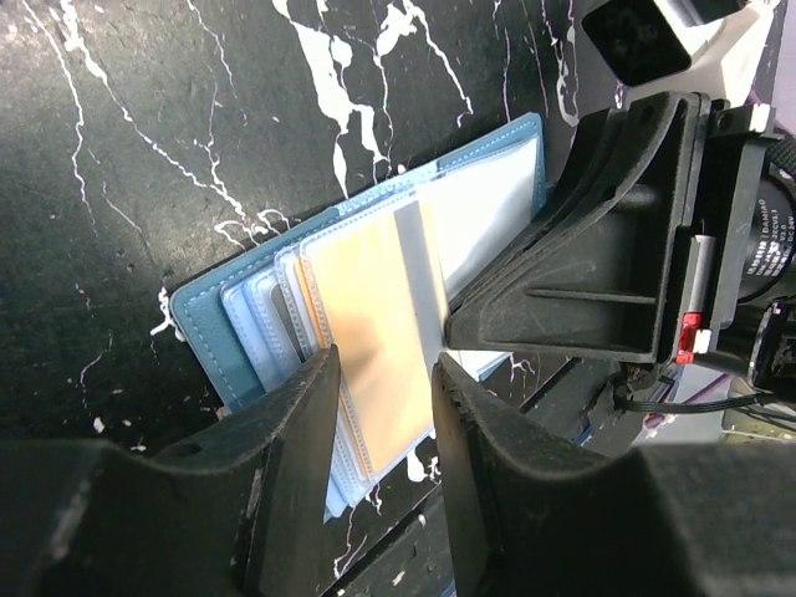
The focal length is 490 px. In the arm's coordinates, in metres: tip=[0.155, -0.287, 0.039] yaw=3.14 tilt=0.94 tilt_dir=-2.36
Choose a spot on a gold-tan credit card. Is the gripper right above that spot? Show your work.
Gold-tan credit card: at (373, 299)
Going straight down, the gripper lands at: (354, 352)
Error right in the picture ≈ 0.009 m
Error up in the picture ≈ 0.016 m
Picture right, in the arm's axes = (cos(yaw), sin(yaw)) = (cos(3.14), sin(3.14)) = (-1.000, 0.002)
Picture up, in the arm's axes = (-sin(yaw), cos(yaw)) = (-0.002, -1.000)
Move = error right · picture right + error up · picture up = 0.009 · (-1.000, 0.002) + 0.016 · (-0.002, -1.000) = (-0.009, -0.016) m
New position = tip + move = (0.155, -0.287) + (-0.009, -0.016) = (0.146, -0.303) m
Distance to move = √((-0.009)² + (-0.016)²) = 0.018 m
Lined up (within 0.02 m)? 0.018 < 0.02, so yes
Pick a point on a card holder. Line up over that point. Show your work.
Card holder: at (205, 317)
Going straight down, the gripper lands at: (354, 352)
Error right in the picture ≈ -0.043 m
Error up in the picture ≈ 0.018 m
Picture right, in the arm's axes = (cos(yaw), sin(yaw)) = (cos(3.14), sin(3.14)) = (-1.000, 0.002)
Picture up, in the arm's axes = (-sin(yaw), cos(yaw)) = (-0.002, -1.000)
Move = error right · picture right + error up · picture up = -0.043 · (-1.000, 0.002) + 0.018 · (-0.002, -1.000) = (0.043, -0.018) m
New position = tip + move = (0.155, -0.287) + (0.043, -0.018) = (0.198, -0.305) m
Distance to move = √(0.043² + (-0.018)²) = 0.047 m
Already lined up (within 0.02 m)? 0.047 ≥ 0.02, so no
